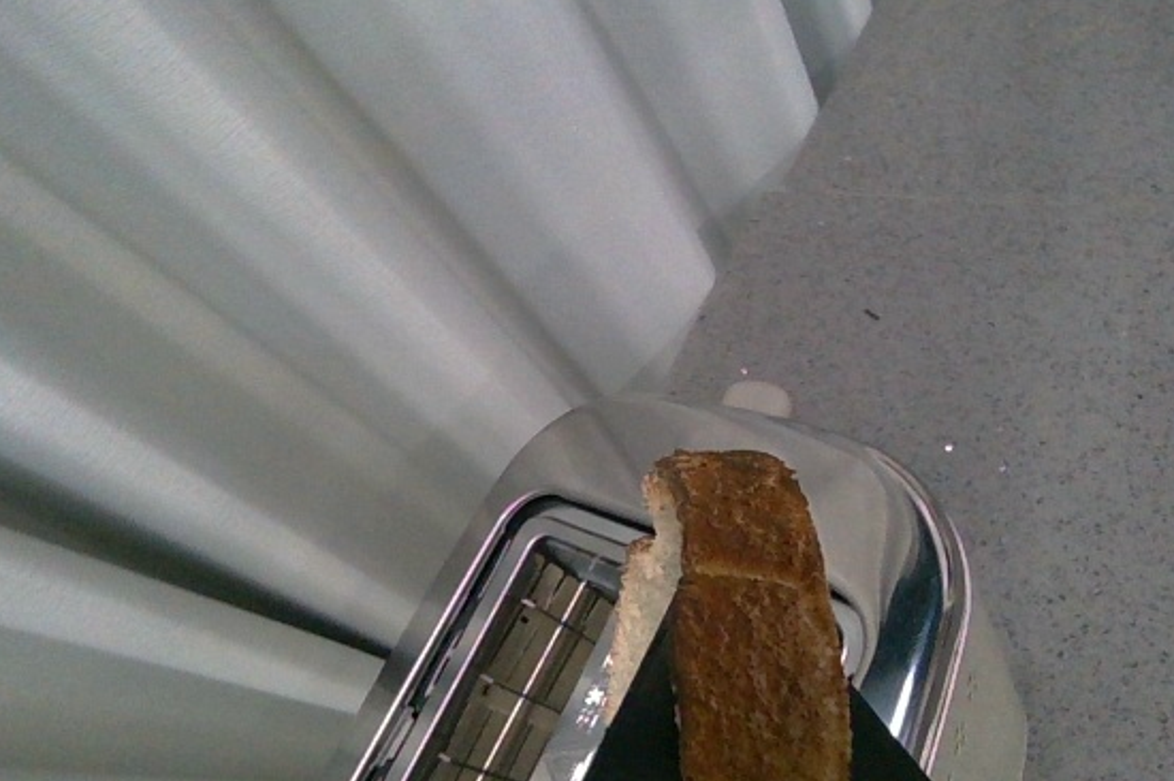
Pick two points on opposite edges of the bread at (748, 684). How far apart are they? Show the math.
Actual span ≈ 1.4 cm
Opposite edges: (678, 698), (839, 666)
Span in pixels = √((839 - 678)² + (698 - 666)²) = 164 px
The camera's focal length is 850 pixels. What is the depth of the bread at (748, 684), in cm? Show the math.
Distance from the camera = focal length × actual span / span in pixels = 850 × 1.4 / 164 = 7.3 cm
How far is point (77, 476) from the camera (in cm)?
28.8
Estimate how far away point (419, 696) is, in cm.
25.0
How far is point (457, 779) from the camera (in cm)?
24.3
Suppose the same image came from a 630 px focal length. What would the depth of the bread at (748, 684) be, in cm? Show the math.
Distance from the camera = focal length × actual span / span in pixels = 630 × 1.4 / 164 = 5.4 cm
